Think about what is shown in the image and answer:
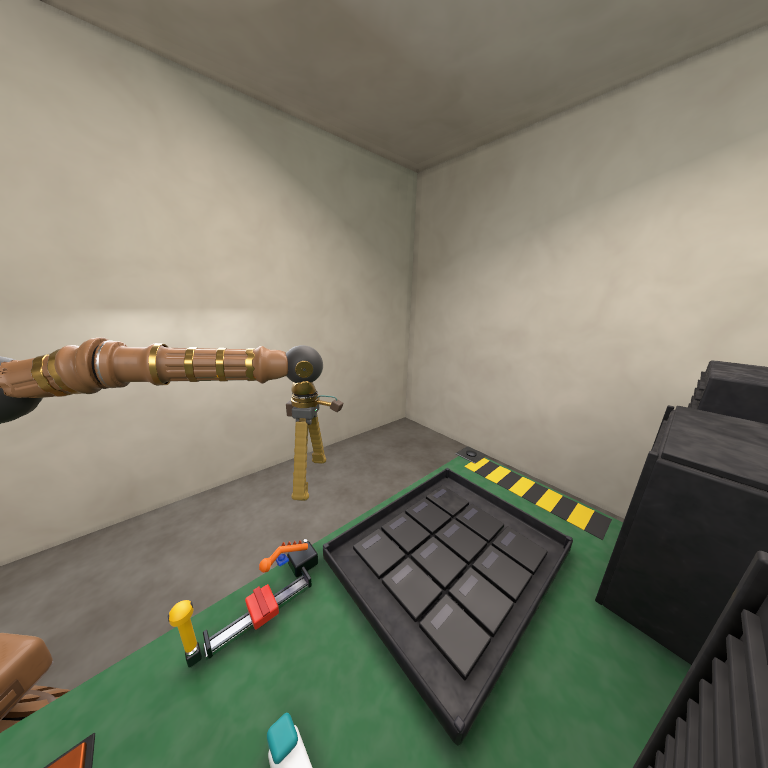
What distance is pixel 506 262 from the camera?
8.200ft

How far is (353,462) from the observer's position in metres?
2.836

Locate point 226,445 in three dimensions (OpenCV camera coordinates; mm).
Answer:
(-1401, 547, 2404)

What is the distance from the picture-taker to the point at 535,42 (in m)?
1.477

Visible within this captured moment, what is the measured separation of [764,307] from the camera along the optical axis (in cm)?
151.1

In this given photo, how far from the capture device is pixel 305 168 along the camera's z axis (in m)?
2.279

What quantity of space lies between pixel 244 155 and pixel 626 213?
274.1 cm

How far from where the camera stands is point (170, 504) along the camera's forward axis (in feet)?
7.269

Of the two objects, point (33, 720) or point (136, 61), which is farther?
point (136, 61)

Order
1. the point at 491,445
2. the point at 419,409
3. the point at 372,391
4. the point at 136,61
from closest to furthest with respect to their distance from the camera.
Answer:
1. the point at 136,61
2. the point at 491,445
3. the point at 372,391
4. the point at 419,409

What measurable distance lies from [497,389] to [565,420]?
2.136 ft

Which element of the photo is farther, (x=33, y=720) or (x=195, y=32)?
(x=195, y=32)

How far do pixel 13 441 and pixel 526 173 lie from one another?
13.229 ft

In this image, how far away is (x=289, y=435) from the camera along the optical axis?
278.9cm

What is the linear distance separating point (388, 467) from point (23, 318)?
271.0cm

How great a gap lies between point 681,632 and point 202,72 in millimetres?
3395

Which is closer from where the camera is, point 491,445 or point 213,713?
point 213,713

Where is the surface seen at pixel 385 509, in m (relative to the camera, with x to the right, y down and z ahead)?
(0.006, 0.504, 1.085)

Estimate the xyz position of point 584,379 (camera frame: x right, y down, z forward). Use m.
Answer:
(1.638, -0.037, 2.209)

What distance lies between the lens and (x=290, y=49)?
5.097 ft

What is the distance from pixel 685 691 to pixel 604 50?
267.8 cm

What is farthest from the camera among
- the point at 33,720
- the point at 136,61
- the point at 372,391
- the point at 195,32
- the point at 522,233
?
the point at 372,391

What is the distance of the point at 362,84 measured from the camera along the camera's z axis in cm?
179.7
